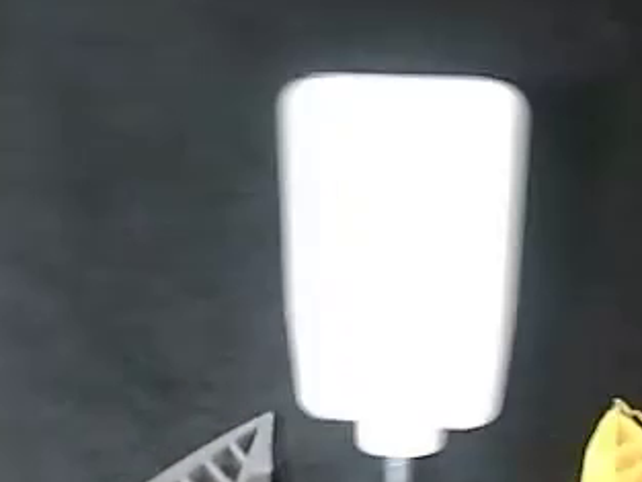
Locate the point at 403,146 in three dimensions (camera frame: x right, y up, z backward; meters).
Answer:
(0.010, 0.012, -0.119)

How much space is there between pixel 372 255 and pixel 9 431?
0.275 feet

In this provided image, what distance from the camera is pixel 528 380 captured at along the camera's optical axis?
15.3 centimetres

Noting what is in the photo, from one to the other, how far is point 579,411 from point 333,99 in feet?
0.233

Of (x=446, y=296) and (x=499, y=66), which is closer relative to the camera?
(x=446, y=296)

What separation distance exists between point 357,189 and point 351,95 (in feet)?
0.040

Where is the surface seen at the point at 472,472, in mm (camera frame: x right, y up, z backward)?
(26, -39, -156)

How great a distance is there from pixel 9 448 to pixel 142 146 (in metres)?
0.061

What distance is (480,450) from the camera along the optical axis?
15.5 cm

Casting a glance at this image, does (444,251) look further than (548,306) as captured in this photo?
No

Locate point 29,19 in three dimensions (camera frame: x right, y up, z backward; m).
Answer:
(-0.048, 0.037, -0.159)

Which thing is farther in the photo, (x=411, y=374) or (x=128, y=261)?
(x=128, y=261)

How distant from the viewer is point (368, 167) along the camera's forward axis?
0.120 m

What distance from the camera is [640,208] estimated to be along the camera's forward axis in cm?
14.8

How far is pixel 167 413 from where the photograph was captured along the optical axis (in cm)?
16.3

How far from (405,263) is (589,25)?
5.2 cm

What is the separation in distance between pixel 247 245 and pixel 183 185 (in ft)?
0.048

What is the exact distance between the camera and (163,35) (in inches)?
6.14

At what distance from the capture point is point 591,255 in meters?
0.150

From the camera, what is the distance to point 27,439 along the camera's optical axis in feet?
0.551

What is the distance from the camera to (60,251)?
6.41 inches
